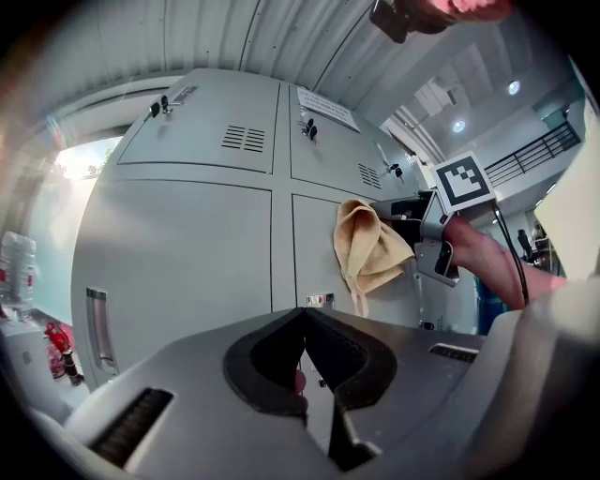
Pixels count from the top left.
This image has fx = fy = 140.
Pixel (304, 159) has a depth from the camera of 23.7cm.
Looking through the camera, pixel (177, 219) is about 13.5cm away.
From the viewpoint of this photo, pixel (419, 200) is 15.6cm away.
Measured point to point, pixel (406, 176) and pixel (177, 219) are 66.2cm apart.
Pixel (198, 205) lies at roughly 14.9cm from the camera.
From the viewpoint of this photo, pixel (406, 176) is 43.9cm away.
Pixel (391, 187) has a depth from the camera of 34.6cm.
